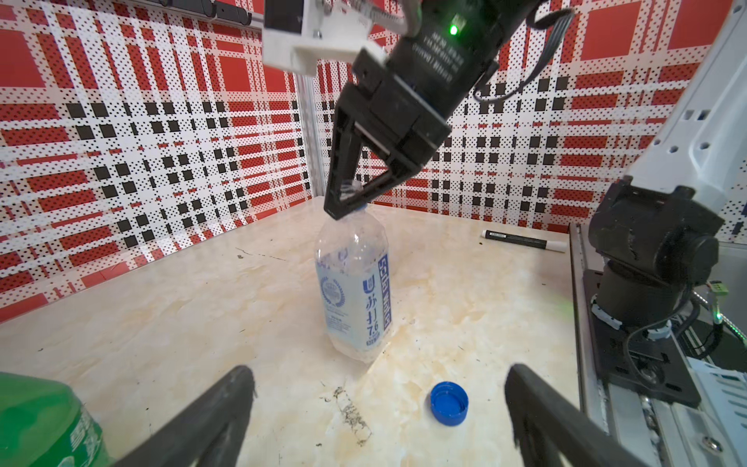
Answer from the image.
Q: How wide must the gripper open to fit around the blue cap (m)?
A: About 0.033m.
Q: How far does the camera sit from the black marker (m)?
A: About 0.499m.
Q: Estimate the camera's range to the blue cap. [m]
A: About 0.240m.
